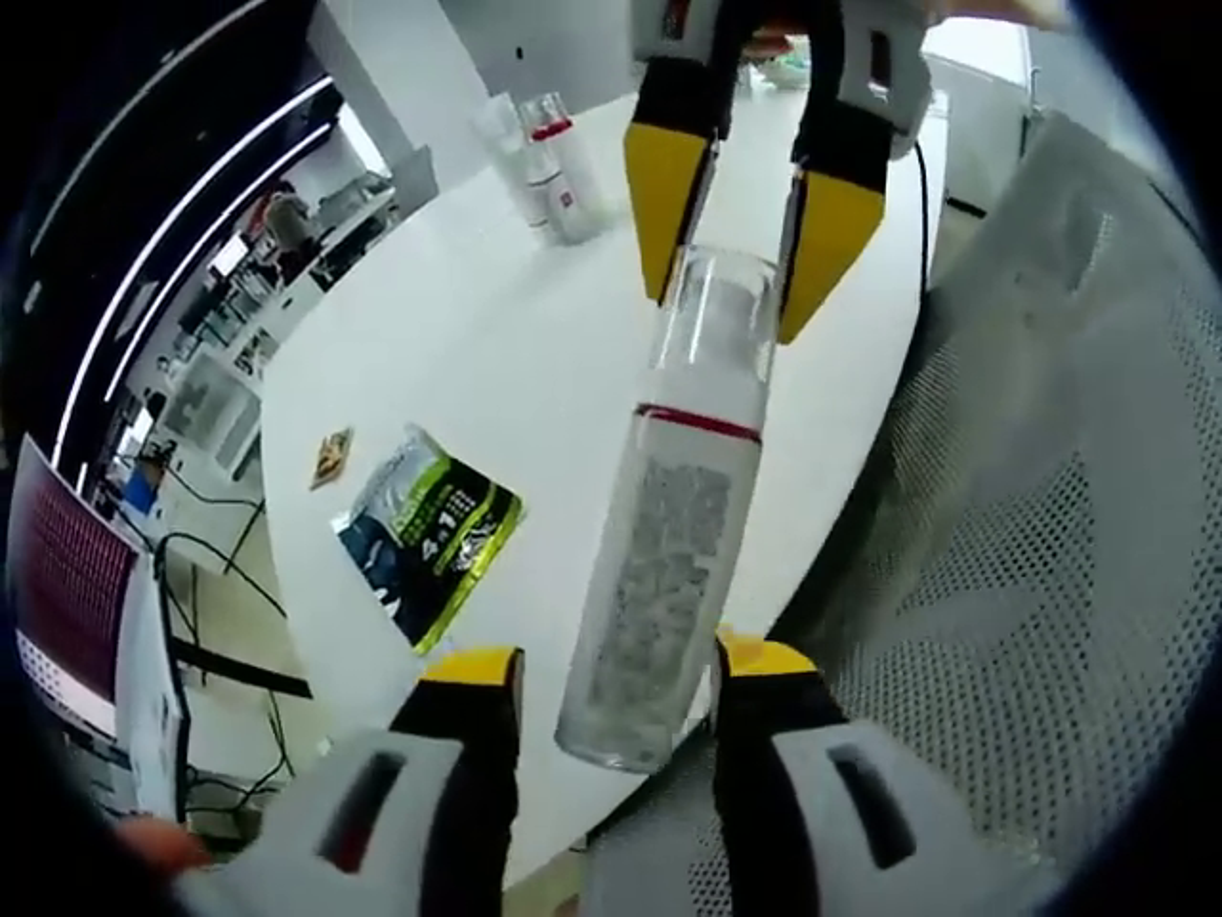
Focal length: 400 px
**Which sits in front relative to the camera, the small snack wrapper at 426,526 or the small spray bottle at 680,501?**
The small spray bottle.

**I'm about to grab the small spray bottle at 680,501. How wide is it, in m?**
About 0.025 m.

